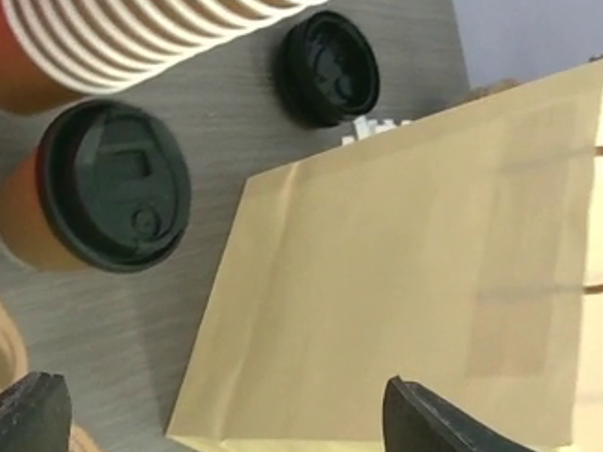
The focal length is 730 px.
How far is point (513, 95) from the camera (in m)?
0.397
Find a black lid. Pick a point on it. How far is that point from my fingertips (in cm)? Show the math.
Where the fingertips would meet: at (224, 387), depth ≈ 14.9 cm
Black lid: at (113, 175), depth ≈ 35.5 cm
Forward = object depth - fingertip depth = 35.5 - 14.9 = 20.6 cm
Right of the fingertips ≈ -5.8 cm
Down from the fingertips ≈ -7.8 cm
Distance = √(forward² + right² + down²) = √(20.6² + (-5.8)² + (-7.8)²) = 22.8 cm
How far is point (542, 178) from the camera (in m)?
0.354
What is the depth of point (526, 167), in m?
0.365
